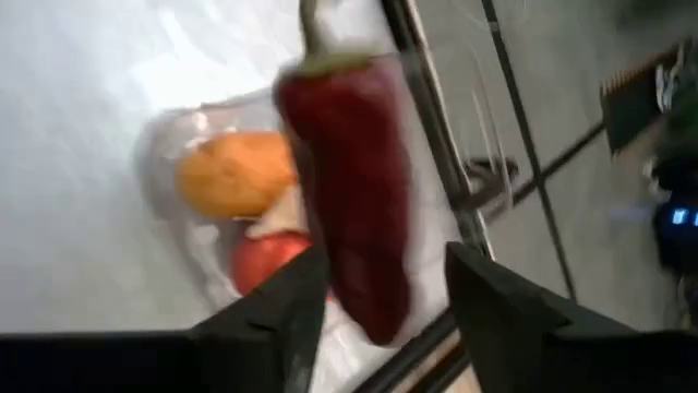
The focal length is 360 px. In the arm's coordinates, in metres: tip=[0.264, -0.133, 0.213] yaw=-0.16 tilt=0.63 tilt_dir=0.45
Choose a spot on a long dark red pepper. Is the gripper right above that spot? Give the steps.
Long dark red pepper: pixel (351, 187)
Going straight down, the gripper lands at: (385, 259)
Gap right in the image ≈ -0.014 m
Gap up in the image ≈ 0.022 m
Image right, in the arm's axes = (cos(yaw), sin(yaw)) = (cos(-0.16), sin(-0.16)) = (0.987, -0.159)
Image up, in the arm's axes = (-sin(yaw), cos(yaw)) = (0.159, 0.987)
Move = gap right × image right + gap up × image up = -0.014 × (0.987, -0.159) + 0.022 × (0.159, 0.987) = (-0.010, 0.024) m
Target = tip + move = (0.264, -0.133) + (-0.010, 0.024) = (0.254, -0.109) m
Length of the move = √((-0.010)² + 0.024²) = 0.026 m
Lined up (within 0.02 m)? 0.026 ≥ 0.02, so no
